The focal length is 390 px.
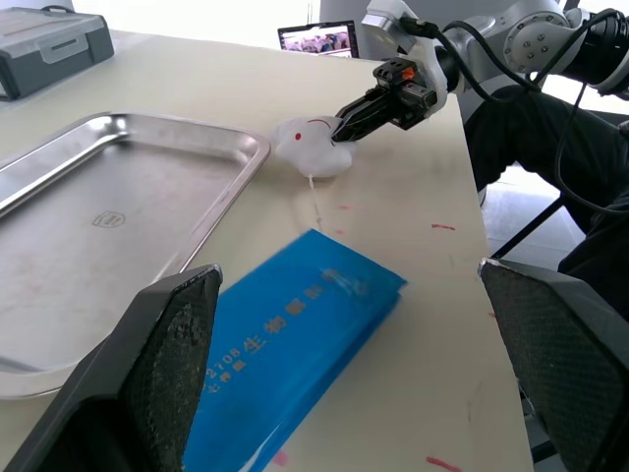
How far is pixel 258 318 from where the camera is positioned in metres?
0.23

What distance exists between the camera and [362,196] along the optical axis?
1.181 ft

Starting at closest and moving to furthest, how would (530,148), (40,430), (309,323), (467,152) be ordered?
(40,430) → (309,323) → (467,152) → (530,148)

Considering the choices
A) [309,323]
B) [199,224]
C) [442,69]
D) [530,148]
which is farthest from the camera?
[530,148]

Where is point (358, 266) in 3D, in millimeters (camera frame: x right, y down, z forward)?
(29, 22, 264)

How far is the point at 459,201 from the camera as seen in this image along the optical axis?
14.34 inches

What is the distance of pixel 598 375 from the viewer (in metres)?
0.06

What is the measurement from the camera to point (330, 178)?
0.38 metres

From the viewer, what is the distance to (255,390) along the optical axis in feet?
0.63

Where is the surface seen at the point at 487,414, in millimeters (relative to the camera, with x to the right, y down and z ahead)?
(93, 97, 208)

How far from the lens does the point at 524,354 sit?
82 millimetres

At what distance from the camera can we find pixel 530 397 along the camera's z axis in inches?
3.19

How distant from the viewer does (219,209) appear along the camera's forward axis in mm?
312

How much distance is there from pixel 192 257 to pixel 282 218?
0.08m

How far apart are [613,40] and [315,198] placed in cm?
29.6

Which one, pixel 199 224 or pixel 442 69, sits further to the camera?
pixel 442 69

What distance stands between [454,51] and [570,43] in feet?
0.32

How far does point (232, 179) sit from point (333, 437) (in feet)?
0.82

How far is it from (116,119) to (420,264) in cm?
35.5

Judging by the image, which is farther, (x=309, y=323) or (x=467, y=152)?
(x=467, y=152)

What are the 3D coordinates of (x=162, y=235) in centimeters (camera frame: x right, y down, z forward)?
(-12.1, 0.1, 30.7)

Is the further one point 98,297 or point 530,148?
point 530,148

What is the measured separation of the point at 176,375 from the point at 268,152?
1.065ft
